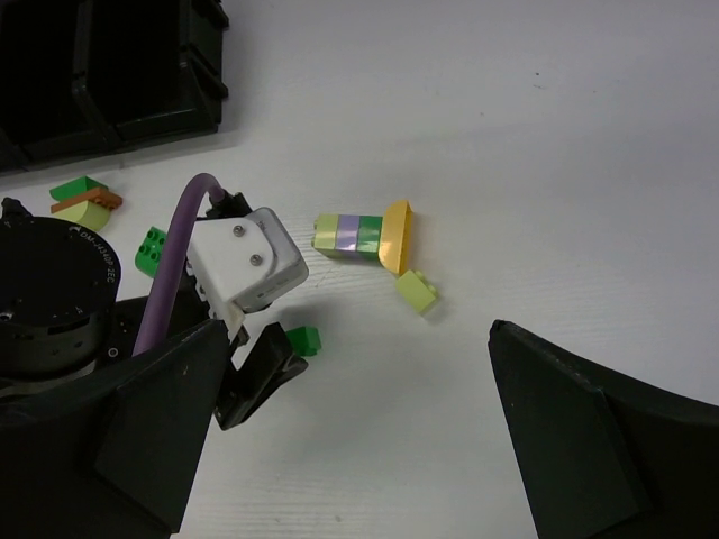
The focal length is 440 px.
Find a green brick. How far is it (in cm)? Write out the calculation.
Position in the image: (83, 184)
Opposite edges: (50, 194), (99, 182)
Span in pixels = sqrt((99 - 50)^2 + (194 - 182)^2) = 50 px
Actual span ≈ 5.2 cm
Distance from the camera = focal length * actual span / span in pixels = 440 * 5.2 / 50 = 45.8 cm
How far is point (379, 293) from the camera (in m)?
0.388
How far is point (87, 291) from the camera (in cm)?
17.8
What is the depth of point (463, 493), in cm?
34.0
